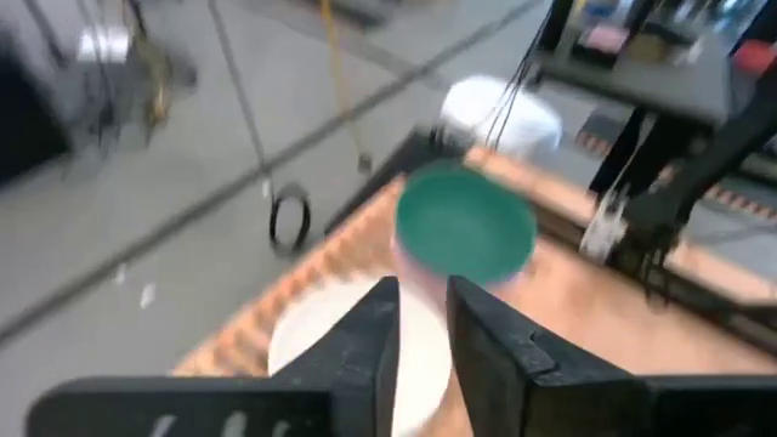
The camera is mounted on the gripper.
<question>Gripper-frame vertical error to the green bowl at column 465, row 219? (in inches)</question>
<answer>It's 3.8 inches down in the gripper's frame.</answer>
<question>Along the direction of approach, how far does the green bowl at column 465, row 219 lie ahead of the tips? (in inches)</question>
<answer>13.2 inches from the fingertips.</answer>
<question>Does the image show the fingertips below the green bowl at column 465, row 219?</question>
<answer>Yes.</answer>
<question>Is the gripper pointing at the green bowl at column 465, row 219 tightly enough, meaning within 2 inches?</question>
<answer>No.</answer>
